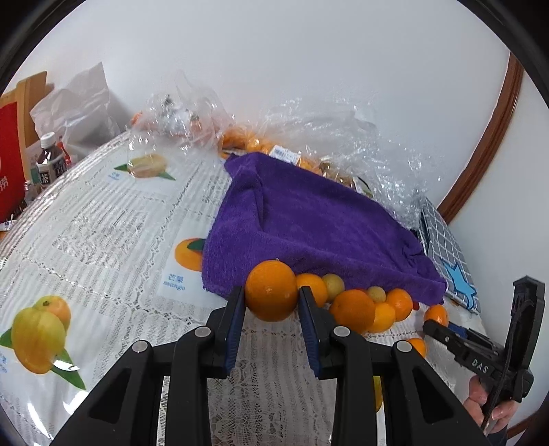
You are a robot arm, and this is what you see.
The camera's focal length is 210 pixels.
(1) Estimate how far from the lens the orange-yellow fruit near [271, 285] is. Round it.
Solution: ~11 cm.
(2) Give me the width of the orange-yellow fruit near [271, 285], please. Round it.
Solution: ~3 cm.
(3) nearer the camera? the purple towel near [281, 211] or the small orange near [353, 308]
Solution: The small orange.
